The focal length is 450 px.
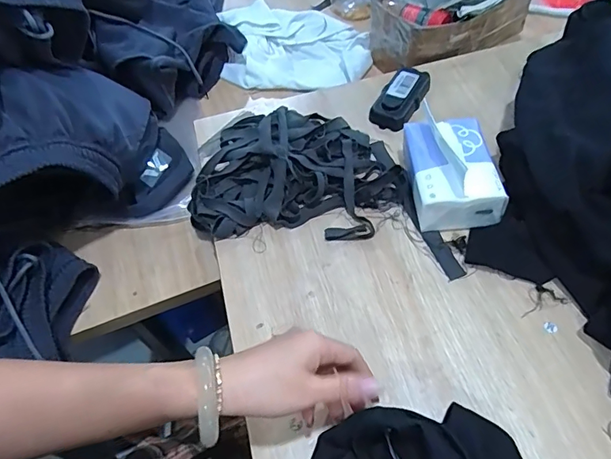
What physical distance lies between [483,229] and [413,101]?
8.18 inches

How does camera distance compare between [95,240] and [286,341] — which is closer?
[286,341]

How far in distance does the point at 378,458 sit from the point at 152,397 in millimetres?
185

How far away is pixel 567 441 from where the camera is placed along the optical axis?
38.3cm

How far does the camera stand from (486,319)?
1.465 ft

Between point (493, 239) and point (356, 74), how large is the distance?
0.35 metres

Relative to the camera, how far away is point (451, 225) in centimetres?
49.5

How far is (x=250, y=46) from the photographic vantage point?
0.72m

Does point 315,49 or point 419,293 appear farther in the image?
point 315,49

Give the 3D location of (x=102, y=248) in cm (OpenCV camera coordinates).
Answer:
(-26.0, 2.5, 58.0)

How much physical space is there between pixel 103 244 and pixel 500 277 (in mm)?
475

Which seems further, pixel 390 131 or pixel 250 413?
pixel 390 131

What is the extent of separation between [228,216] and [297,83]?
306 millimetres

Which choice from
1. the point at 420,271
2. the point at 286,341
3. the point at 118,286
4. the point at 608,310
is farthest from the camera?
the point at 118,286

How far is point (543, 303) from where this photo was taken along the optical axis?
44.6 cm

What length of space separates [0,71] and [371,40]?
1.685ft

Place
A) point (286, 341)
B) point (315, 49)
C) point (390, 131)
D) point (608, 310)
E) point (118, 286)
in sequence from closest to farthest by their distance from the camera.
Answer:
point (286, 341)
point (608, 310)
point (118, 286)
point (390, 131)
point (315, 49)

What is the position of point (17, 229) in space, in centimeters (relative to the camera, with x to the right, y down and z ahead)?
(-32.3, 0.0, 51.0)

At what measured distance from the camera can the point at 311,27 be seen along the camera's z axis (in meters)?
0.77

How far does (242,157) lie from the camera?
534 mm

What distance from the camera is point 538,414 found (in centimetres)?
39.7

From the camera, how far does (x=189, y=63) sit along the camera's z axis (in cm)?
69.8

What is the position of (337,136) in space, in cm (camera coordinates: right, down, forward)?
(3.8, -11.1, 54.2)
